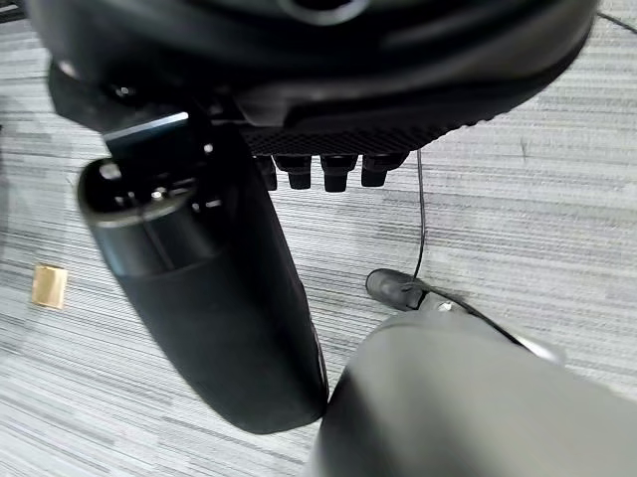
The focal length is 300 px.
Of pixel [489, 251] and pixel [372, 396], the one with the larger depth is pixel [489, 251].
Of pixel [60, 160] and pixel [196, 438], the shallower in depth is pixel [196, 438].
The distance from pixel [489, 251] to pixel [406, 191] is 7.5 in.
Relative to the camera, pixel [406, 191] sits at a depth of 23.7 in.
